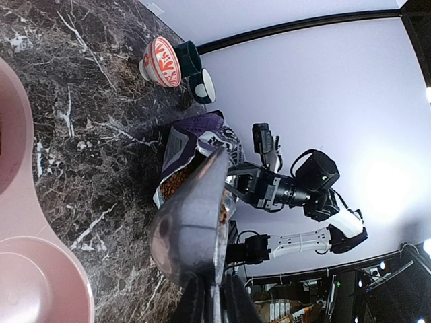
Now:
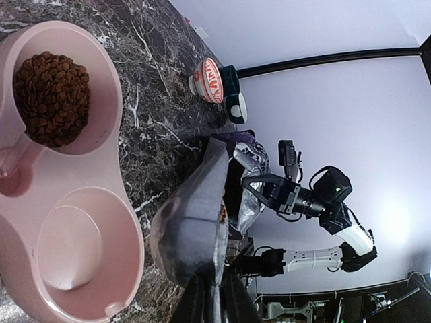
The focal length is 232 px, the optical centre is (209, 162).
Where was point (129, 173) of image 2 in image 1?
[69, 194]
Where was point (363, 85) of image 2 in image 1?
[340, 51]
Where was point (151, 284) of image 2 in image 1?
[118, 307]
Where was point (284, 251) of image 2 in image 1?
[268, 236]
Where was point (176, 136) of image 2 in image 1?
[126, 134]
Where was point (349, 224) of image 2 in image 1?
[337, 210]
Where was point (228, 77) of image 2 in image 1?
[186, 55]
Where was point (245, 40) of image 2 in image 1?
[205, 11]
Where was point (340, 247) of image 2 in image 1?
[327, 228]
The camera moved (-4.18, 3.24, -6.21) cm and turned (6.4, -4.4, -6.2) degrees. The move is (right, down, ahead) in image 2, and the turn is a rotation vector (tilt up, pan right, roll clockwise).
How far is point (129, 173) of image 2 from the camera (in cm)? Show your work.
Match in image 1: (69, 194)
Lens distortion: too large to triangulate
Depth ≈ 30.8 cm
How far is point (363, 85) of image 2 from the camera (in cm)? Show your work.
Match in image 1: (340, 51)
Lens distortion: too large to triangulate
Depth ≈ 80.9 cm
